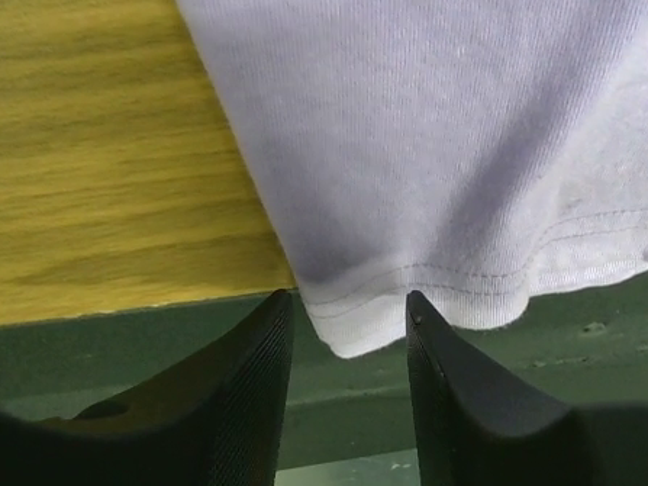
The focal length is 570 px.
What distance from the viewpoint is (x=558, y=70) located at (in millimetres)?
109

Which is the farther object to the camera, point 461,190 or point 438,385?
point 461,190

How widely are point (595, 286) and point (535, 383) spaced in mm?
71

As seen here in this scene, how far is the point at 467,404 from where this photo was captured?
0.075m

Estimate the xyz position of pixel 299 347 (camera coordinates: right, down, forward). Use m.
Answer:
(-0.008, 0.033, 0.181)

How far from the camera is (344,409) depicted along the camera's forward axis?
21.8cm

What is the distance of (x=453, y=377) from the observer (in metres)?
0.087

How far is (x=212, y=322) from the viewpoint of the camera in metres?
0.167

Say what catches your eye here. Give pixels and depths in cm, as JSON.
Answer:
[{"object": "dark green rail", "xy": [626, 343], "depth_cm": 21.0}]

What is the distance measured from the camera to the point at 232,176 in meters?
0.125

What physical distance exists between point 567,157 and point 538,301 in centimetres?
6.9

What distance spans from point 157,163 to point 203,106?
0.057ft

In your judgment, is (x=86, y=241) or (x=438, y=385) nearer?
(x=438, y=385)

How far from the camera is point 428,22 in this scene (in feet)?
0.329

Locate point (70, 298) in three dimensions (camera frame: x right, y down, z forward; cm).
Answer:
(-6.5, 1.4, 15.0)

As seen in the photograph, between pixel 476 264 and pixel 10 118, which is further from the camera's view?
pixel 476 264

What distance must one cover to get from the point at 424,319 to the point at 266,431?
39mm

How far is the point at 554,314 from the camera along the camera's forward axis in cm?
18.8
